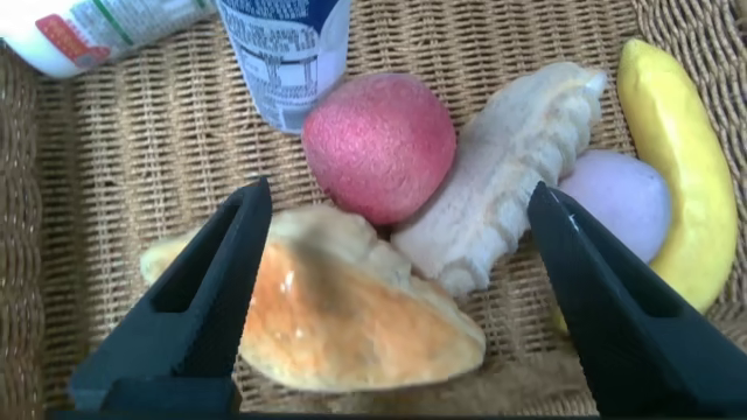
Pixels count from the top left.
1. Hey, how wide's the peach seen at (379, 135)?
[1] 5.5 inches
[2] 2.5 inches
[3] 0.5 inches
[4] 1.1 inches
[2]
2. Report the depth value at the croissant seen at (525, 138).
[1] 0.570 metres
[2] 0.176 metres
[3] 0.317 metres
[2]
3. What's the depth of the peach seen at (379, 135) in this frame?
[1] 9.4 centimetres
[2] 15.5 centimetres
[2]
